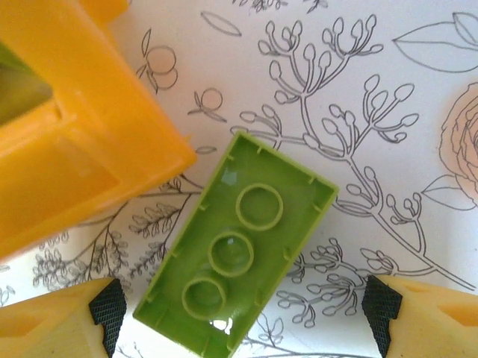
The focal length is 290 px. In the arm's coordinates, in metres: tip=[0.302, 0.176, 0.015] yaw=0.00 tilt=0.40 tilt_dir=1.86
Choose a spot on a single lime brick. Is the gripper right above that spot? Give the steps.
Single lime brick: at (235, 250)
Where the gripper would land: (244, 289)
Offset right in the image: about -0.001 m
Offset up in the image: about 0.014 m
Image right, in the arm's axes = (cos(yaw), sin(yaw)) = (cos(0.00), sin(0.00)) = (1.000, 0.000)
Image up, in the arm's axes = (-sin(yaw), cos(yaw)) = (0.000, 1.000)
Move = offset right * image right + offset up * image up = -0.001 * (1.000, 0.000) + 0.014 * (0.000, 1.000) = (-0.001, 0.014) m
New position = tip + move = (0.302, 0.176) + (-0.001, 0.014) = (0.301, 0.190) m
Length of the move = sqrt((-0.001)^2 + 0.014^2) = 0.014 m
Lined up (within 0.02 m)? 0.014 < 0.02, so yes
